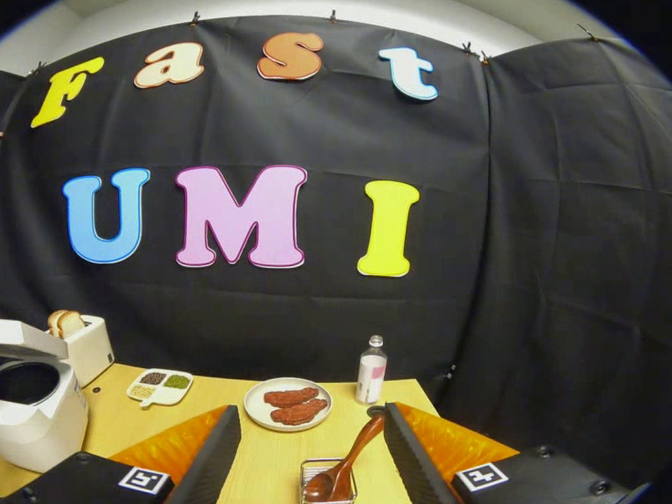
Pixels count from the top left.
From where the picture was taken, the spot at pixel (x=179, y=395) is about 22 inches away.
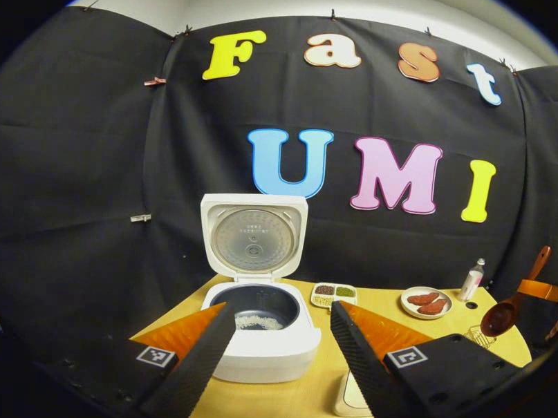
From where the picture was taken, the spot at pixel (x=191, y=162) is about 34 inches away.
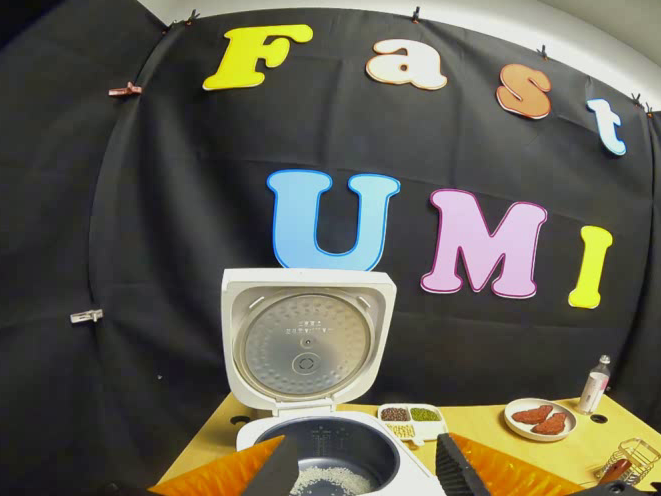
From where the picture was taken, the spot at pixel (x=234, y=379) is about 16 inches away.
